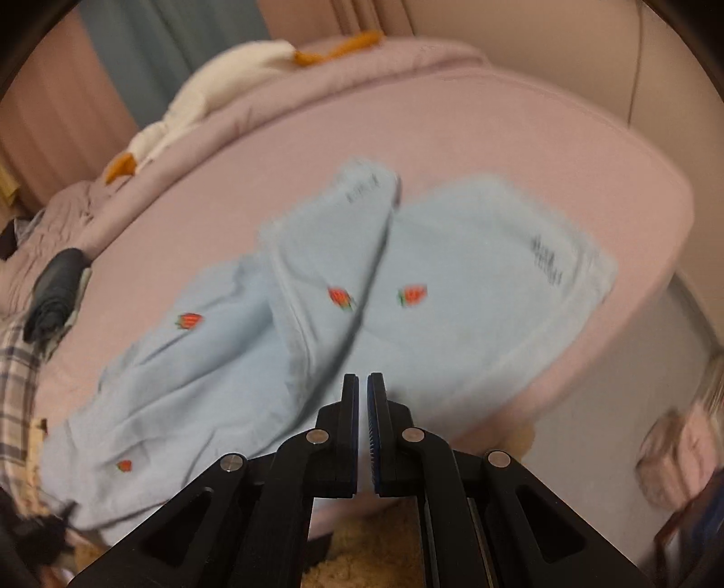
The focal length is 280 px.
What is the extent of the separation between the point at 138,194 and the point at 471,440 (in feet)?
2.322

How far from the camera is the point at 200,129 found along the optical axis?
454 millimetres

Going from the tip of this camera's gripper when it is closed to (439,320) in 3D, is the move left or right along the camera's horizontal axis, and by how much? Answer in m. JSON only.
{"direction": "right", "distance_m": 0.044}

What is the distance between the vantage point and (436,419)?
13.5cm

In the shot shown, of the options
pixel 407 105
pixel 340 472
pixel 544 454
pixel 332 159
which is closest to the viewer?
pixel 340 472

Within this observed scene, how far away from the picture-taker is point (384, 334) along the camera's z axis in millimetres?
164

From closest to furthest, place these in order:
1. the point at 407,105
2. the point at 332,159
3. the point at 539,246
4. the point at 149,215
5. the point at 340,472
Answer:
1. the point at 340,472
2. the point at 539,246
3. the point at 332,159
4. the point at 407,105
5. the point at 149,215

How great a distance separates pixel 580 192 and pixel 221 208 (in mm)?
434

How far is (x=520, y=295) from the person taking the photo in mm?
145

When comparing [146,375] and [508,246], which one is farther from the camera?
[146,375]

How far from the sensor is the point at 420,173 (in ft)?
0.829

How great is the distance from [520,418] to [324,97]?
2.007ft

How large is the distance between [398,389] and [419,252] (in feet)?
0.297

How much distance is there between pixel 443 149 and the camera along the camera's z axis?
0.874ft

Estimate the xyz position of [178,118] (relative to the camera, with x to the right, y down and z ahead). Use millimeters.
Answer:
(-514, -544, 518)

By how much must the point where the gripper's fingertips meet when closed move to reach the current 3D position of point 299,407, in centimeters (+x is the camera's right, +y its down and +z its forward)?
(-3.7, 2.1, 2.7)

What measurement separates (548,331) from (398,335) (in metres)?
0.089

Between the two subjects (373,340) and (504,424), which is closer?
(504,424)

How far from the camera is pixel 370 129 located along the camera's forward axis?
33.5 centimetres

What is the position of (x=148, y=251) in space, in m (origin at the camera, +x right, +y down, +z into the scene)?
(-0.351, -0.099, 0.357)

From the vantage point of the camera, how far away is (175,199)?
1.414 feet

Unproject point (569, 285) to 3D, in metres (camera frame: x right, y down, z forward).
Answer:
(0.128, -0.016, 0.137)

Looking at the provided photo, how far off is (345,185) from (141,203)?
1.731 feet

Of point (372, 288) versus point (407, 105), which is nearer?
point (372, 288)

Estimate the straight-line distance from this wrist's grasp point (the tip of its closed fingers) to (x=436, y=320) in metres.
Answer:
0.060

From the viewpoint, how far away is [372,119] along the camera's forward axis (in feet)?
1.159

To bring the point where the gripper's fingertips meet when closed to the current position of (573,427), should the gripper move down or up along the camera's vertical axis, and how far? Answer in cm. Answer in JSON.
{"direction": "down", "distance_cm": 3.1}
